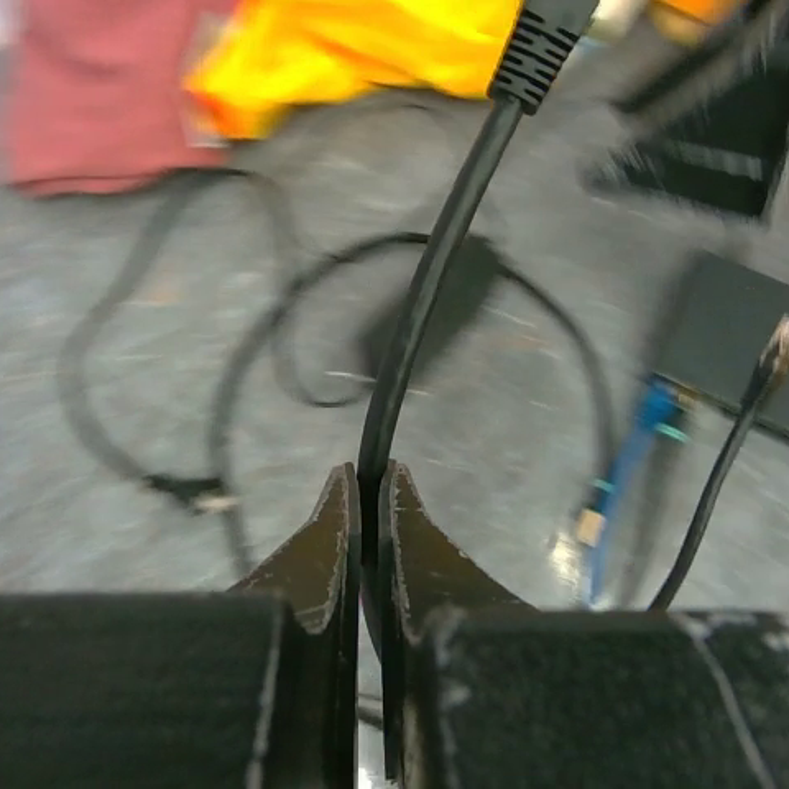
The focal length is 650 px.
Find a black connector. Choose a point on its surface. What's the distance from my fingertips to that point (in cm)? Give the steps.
Where the fingertips would meet: pixel (373, 478), depth ≈ 14.9 cm
Black connector: pixel (548, 28), depth ≈ 11.8 cm
Ahead = object depth - fingertip depth = 11.8 - 14.9 = -3.1 cm
Right of the fingertips ≈ 3.3 cm
Down from the fingertips ≈ -8.7 cm
Distance = √(ahead² + right² + down²) = √((-3.1)² + 3.3² + (-8.7)²) = 9.8 cm
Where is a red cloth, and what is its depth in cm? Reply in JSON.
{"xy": [92, 114], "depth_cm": 42.6}
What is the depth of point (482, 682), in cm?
3.2
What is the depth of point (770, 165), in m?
0.25
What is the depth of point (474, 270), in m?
0.40
